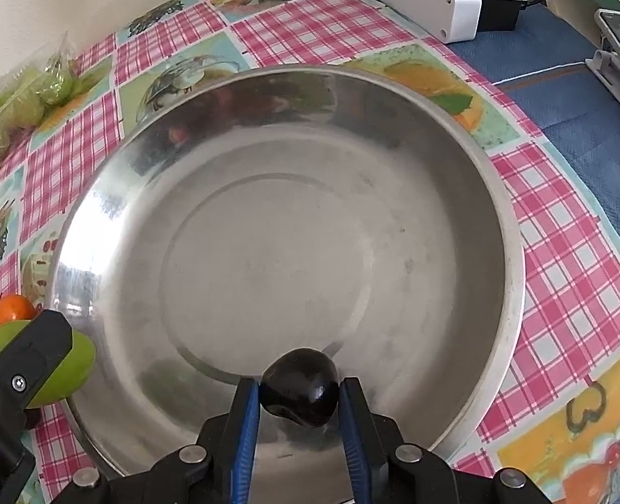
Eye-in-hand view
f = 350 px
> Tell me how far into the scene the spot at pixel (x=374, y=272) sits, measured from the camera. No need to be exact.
Roughly 16 cm.
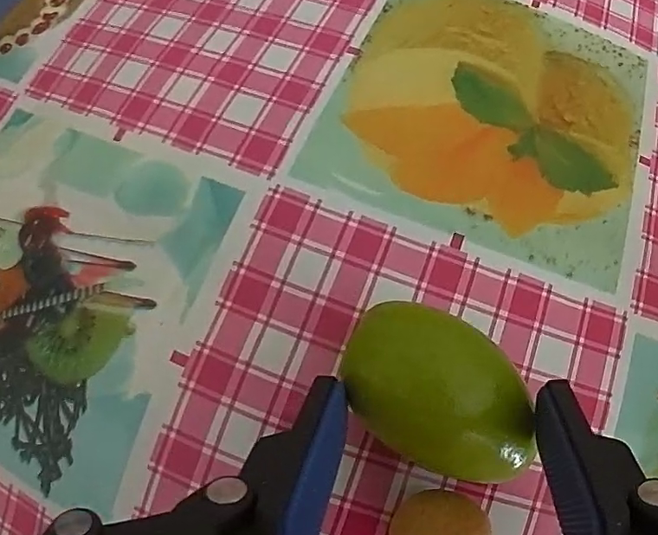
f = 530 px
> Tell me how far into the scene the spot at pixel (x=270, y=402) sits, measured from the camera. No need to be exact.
Roughly 15 cm.
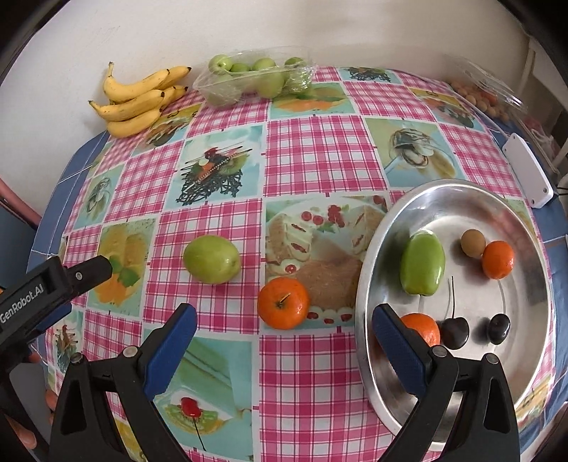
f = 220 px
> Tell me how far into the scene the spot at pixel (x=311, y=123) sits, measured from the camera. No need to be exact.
Roughly 24 cm.
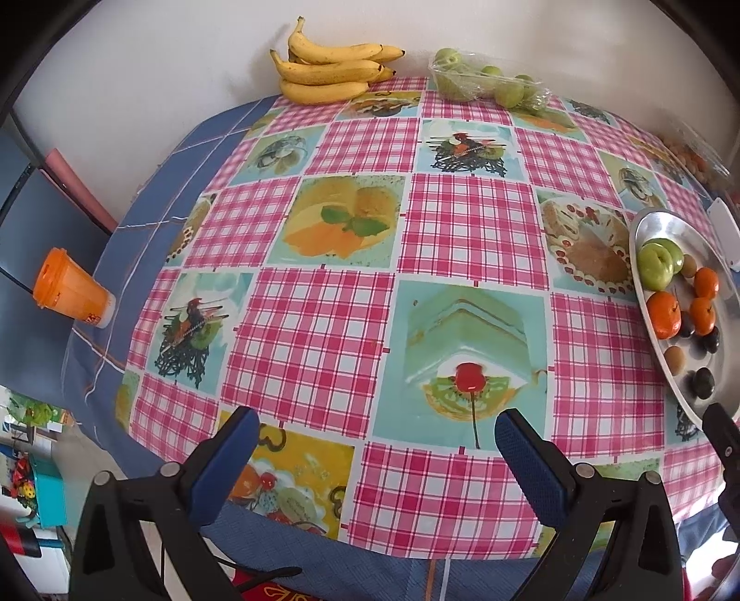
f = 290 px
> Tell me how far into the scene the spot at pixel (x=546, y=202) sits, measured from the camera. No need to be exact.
Roughly 22 cm.
